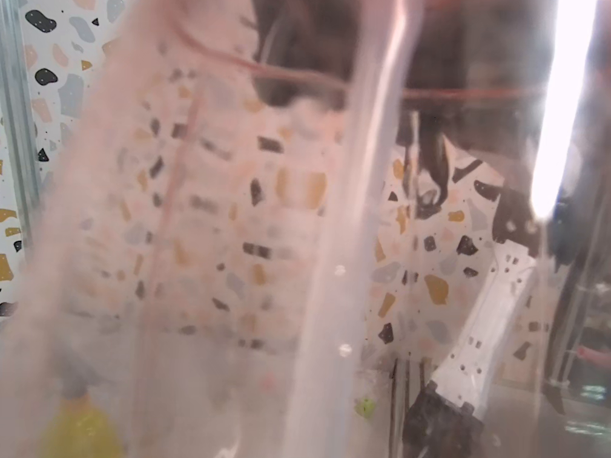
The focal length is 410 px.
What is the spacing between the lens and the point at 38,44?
0.778m

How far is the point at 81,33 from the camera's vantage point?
2.491ft

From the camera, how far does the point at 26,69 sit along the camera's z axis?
794 mm

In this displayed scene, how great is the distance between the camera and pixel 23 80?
2.610ft

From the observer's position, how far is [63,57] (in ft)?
2.548

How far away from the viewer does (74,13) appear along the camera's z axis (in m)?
0.752

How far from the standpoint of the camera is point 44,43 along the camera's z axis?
0.775 m

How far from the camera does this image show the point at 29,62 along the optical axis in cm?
78.9
